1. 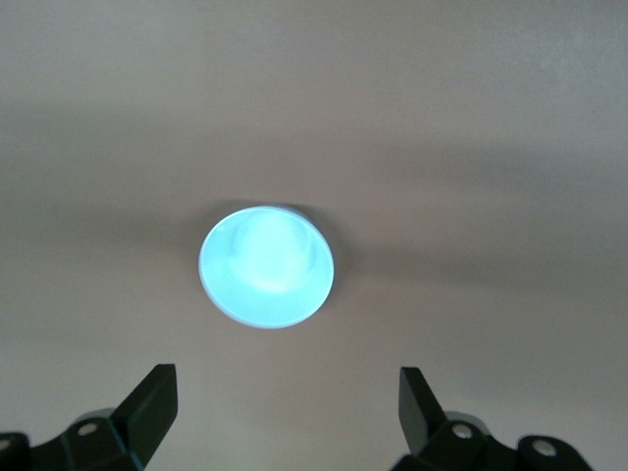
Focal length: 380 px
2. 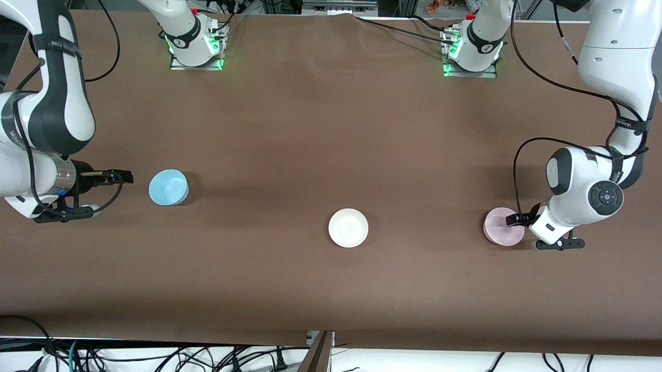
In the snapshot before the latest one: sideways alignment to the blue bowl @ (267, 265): Left: 3.6 cm.
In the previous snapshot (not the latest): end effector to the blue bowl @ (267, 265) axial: 22.1 cm.
